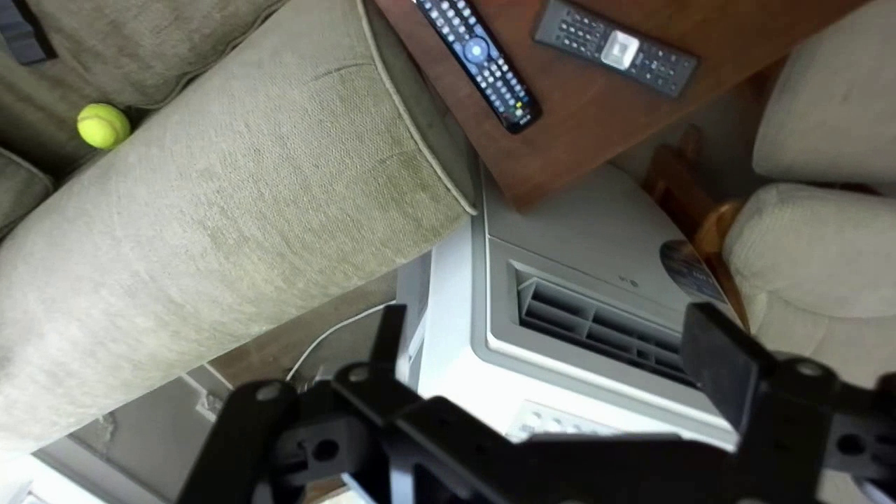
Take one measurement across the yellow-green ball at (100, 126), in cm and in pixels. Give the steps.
Real size ~ 6.5 cm
Edge pixels: (86, 141), (118, 110)
Size in the image = sqrt((118 - 86)**2 + (141 - 110)**2) = 45 px
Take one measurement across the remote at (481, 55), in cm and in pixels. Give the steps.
Real size ~ 4.5 cm
Edge pixels: (463, 69), (496, 45)
Size in the image = sqrt((496 - 463)**2 + (69 - 45)**2) = 41 px
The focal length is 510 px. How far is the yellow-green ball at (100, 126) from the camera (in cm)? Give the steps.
Depth = focal length * real size / size in the image = 510 * 6.5 / 45 = 73.7 cm
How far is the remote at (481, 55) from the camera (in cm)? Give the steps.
Depth = focal length * real size / size in the image = 510 * 4.5 / 41 = 56.0 cm
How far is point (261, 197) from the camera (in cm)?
54.7
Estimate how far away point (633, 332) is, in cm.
61.6
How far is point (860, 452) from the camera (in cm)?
11.3
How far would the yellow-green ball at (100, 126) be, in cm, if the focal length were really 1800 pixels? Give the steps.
Depth = focal length * real size / size in the image = 1800 * 6.5 / 45 = 260.0 cm
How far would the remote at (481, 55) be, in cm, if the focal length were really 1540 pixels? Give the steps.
Depth = focal length * real size / size in the image = 1540 * 4.5 / 41 = 169.0 cm
